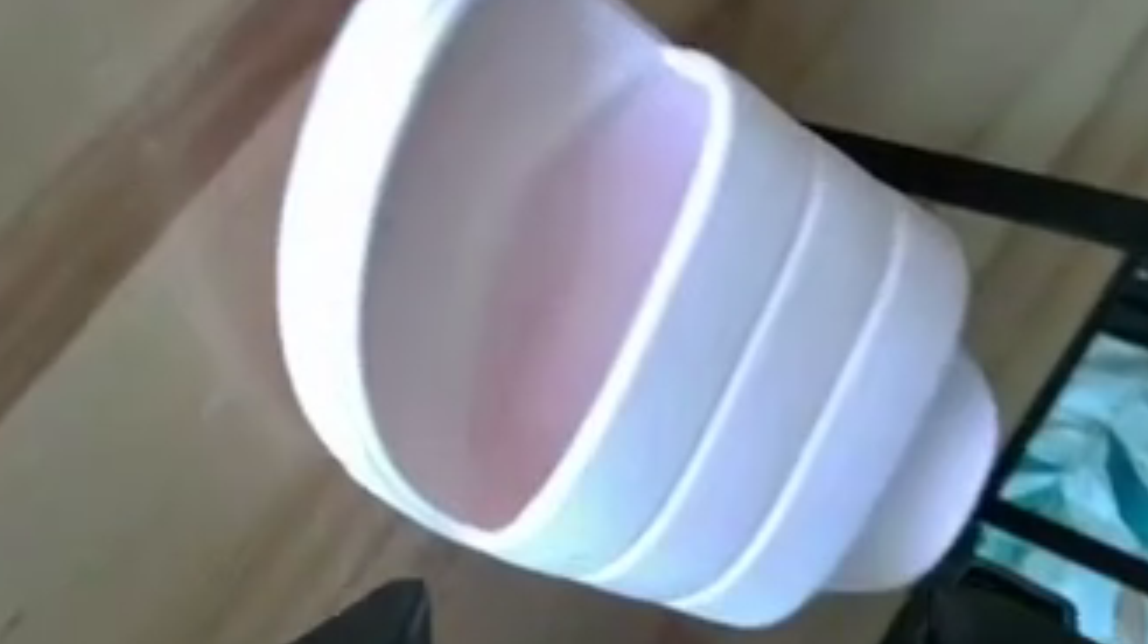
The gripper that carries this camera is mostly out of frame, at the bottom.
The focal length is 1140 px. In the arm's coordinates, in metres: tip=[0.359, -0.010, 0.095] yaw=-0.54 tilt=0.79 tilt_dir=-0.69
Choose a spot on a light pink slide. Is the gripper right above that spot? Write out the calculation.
Light pink slide: pixel (635, 376)
Spot straight below the gripper: (174, 349)
Gap right in the image ≈ 0.055 m
Gap up in the image ≈ -0.007 m
Image right, in the arm's axes = (cos(yaw), sin(yaw)) = (cos(-0.54), sin(-0.54)) = (0.858, -0.514)
Image up, in the arm's axes = (-sin(yaw), cos(yaw)) = (0.514, 0.858)
Move = gap right × image right + gap up × image up = 0.055 × (0.858, -0.514) + (-0.007) × (0.514, 0.858) = (0.044, -0.034) m
New position = tip + move = (0.359, -0.010) + (0.044, -0.034) = (0.403, -0.044) m
Distance to move = √(0.044² + (-0.034)²) = 0.056 m
Lined up (within 0.02 m)? 0.056 ≥ 0.02, so no
